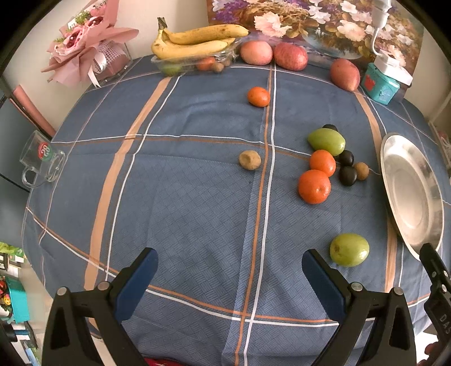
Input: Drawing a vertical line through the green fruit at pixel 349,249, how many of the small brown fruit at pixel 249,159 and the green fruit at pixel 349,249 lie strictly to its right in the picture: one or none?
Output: None
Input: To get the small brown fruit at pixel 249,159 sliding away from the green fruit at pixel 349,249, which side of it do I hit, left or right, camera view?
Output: Right
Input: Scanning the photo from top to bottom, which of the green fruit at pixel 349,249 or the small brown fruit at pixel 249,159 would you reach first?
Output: The small brown fruit
